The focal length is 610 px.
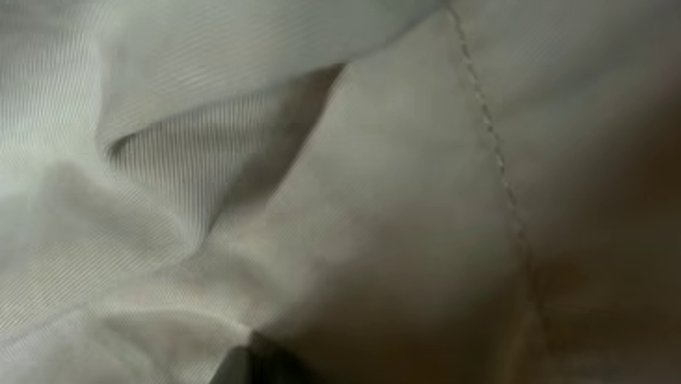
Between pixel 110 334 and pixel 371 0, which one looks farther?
pixel 110 334

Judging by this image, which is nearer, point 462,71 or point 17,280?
point 462,71

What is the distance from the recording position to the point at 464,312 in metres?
0.091

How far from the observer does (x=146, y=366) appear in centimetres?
10.4

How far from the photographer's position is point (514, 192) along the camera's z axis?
0.284 feet

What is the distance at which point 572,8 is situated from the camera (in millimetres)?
77

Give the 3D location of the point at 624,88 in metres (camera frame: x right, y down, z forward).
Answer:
(0.035, -0.013, 0.079)

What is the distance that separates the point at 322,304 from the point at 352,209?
0.049ft

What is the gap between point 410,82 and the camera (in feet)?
0.278

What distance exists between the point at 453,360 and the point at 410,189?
0.026 meters

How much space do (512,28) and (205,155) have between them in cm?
4.6

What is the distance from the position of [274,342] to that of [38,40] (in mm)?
62

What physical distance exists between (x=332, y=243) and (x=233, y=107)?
0.97 inches

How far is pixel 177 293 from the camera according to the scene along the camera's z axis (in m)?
0.099

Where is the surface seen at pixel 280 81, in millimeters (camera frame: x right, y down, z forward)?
(-9, -16, 85)

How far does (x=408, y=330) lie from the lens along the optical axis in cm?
9.1

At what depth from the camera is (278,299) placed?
92mm

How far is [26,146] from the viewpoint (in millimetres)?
101

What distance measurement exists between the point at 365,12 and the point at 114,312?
0.220 ft

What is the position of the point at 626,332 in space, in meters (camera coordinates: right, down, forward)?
(0.039, 0.019, 0.089)

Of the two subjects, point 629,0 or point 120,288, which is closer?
point 629,0
